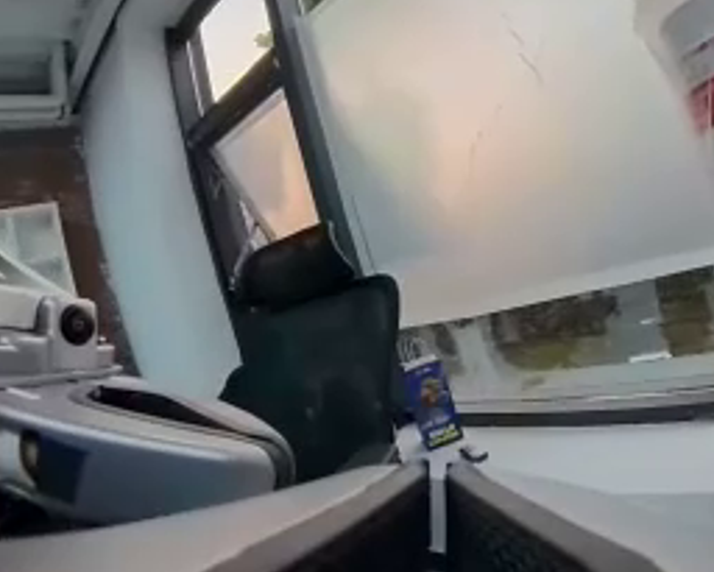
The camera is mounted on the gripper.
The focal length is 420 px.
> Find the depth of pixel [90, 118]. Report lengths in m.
about 2.528 meters
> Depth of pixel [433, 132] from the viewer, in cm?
about 126.5 centimeters
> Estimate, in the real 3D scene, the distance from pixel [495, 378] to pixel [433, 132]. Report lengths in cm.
about 88.4 centimeters
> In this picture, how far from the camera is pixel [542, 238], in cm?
about 111.3 centimeters
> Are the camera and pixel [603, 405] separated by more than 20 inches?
yes
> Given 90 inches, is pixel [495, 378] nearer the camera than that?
yes
